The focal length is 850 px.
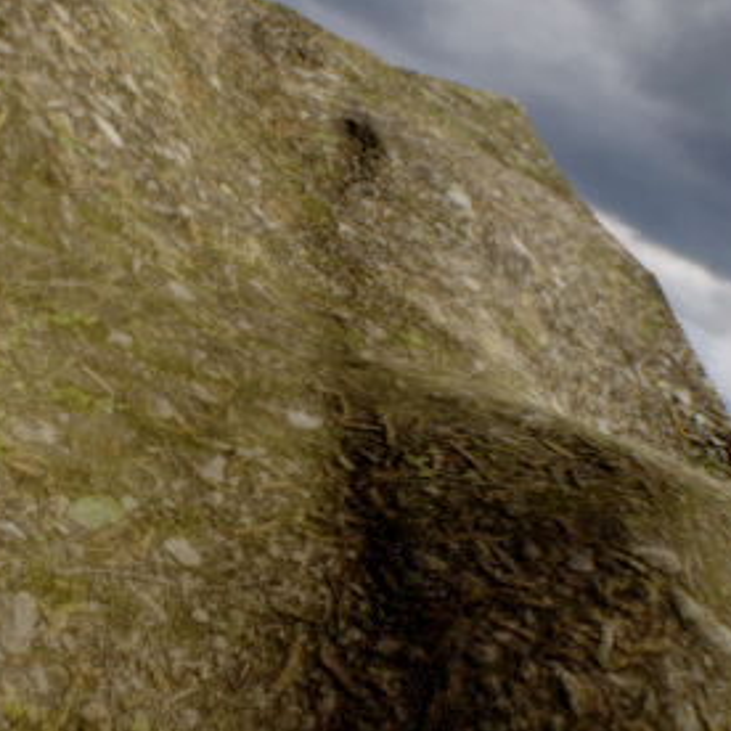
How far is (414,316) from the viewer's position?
37357 millimetres

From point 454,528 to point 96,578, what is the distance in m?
9.57

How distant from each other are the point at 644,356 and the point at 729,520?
3098 cm

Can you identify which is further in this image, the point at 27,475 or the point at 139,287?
the point at 139,287

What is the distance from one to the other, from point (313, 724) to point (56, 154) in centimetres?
2128

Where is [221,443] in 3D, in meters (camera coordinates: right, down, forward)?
(-4.24, 2.28, 24.30)

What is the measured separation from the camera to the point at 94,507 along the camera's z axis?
20.0 metres

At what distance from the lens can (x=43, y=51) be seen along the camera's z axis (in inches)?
1271

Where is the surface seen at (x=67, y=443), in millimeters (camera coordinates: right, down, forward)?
(-7708, 2002, 20849)

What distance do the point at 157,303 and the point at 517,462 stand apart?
1243 centimetres

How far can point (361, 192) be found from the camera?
46.5 meters

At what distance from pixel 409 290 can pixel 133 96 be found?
14.7m

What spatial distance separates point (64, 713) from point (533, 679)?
10.6 meters

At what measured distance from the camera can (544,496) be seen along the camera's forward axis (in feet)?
80.2

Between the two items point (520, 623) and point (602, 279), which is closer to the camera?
point (520, 623)

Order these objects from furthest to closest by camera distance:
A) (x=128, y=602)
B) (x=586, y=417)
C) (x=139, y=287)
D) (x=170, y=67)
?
(x=586, y=417) → (x=170, y=67) → (x=139, y=287) → (x=128, y=602)

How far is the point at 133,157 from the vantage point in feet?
109

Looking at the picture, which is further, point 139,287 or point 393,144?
point 393,144

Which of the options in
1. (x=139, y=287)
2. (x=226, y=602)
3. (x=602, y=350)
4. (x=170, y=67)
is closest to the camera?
(x=226, y=602)

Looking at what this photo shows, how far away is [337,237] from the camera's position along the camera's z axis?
41.4 m

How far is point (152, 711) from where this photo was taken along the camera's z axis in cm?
1734

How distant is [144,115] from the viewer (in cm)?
3607

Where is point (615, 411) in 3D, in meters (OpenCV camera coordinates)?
(12.95, 2.71, 50.12)
